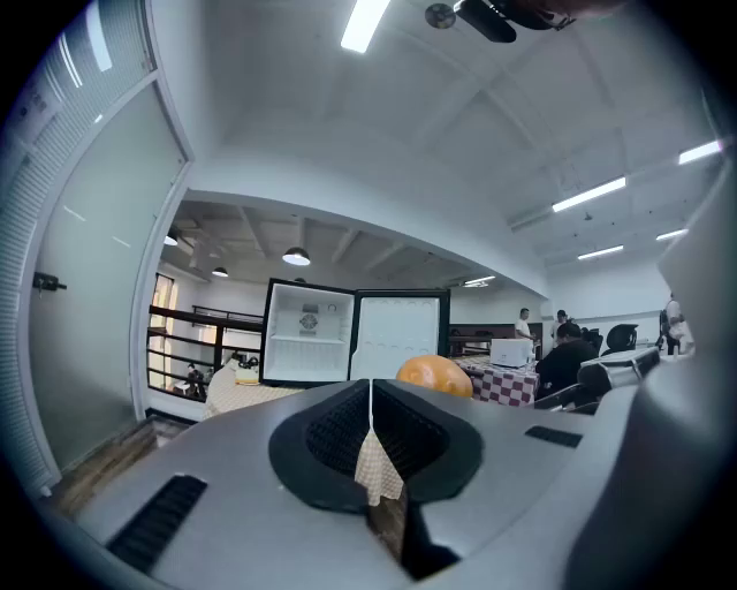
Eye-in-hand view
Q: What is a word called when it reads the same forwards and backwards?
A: It is called a palindrome.
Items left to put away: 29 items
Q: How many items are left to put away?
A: 29 items
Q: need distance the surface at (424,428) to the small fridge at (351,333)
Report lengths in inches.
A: 30.1
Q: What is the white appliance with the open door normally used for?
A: Keeping food and drinks cold
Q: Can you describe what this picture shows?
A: A wide-angle view past a grey gripper shows an open mini fridge and a round orange-brown item, with people and tables in a bright room behind.
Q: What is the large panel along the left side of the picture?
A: A frosted glass door
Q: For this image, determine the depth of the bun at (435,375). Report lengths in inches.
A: 6.3
